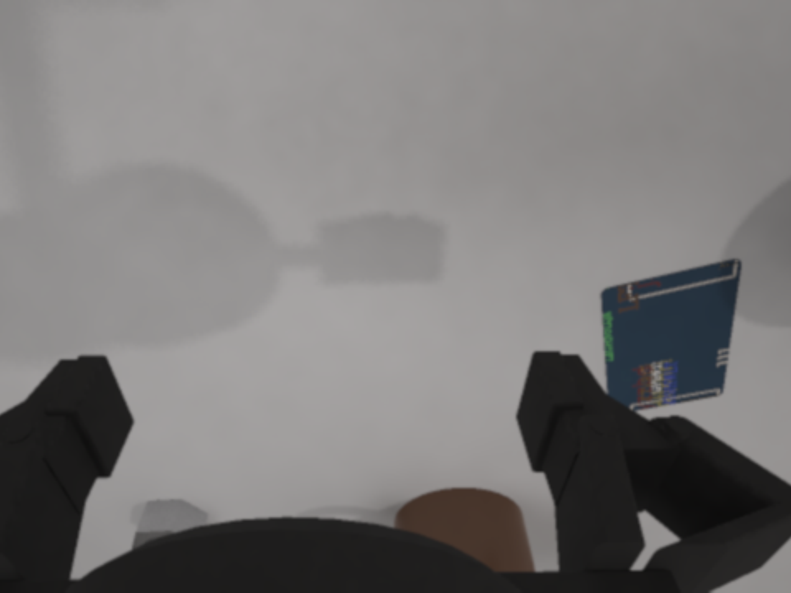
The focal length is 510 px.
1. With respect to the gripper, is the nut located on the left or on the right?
Left.
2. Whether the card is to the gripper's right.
Yes.
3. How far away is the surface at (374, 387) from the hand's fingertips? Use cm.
13.3 centimetres.
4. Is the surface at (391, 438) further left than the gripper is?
No.
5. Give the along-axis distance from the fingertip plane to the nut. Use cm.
8.1 centimetres.
